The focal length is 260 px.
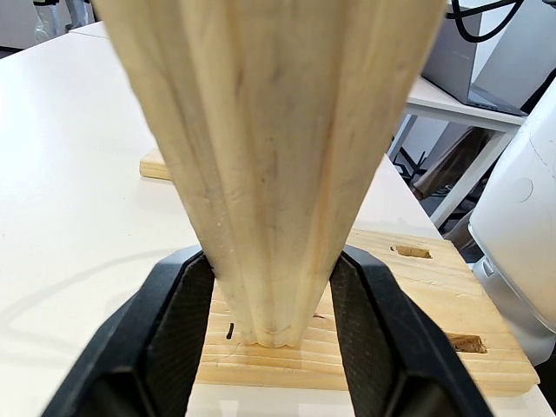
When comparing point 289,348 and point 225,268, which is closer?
point 225,268

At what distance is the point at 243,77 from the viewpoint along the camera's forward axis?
1.61 inches

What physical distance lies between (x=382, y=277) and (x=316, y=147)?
3.8cm

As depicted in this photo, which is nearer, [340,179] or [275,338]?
[340,179]

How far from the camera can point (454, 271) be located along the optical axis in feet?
0.735

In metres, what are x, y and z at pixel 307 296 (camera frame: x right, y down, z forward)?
(0.011, 0.025, 0.095)

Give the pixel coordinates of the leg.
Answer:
(268, 130)

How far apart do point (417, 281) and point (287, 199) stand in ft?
0.479

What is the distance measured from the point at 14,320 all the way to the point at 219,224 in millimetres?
176

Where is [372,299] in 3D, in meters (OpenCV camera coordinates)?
(0.022, 0.017, 0.062)

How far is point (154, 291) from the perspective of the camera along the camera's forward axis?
0.063 meters

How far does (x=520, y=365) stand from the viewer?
162 mm

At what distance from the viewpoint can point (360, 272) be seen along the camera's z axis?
0.228 ft

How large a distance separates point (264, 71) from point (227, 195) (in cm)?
2.6

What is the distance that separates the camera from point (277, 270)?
0.259 ft

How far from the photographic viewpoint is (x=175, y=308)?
2.46 inches

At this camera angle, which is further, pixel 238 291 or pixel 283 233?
pixel 238 291

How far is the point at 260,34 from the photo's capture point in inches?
1.42
